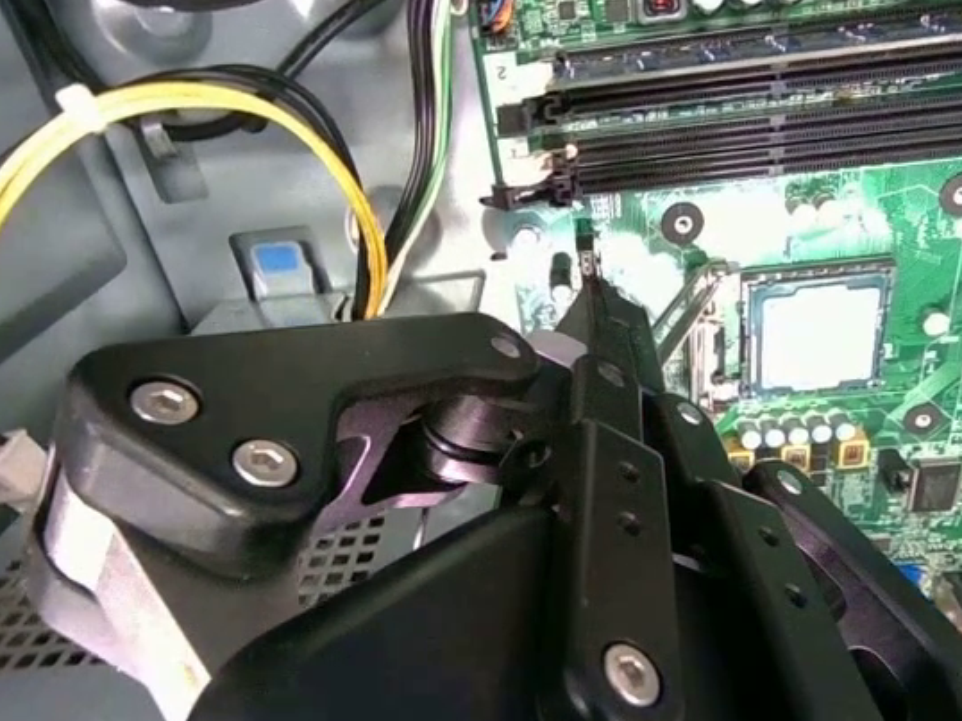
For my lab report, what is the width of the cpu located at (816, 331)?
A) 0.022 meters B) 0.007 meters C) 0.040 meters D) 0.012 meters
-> C
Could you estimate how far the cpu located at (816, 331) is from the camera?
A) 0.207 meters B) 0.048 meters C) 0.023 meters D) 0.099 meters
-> A
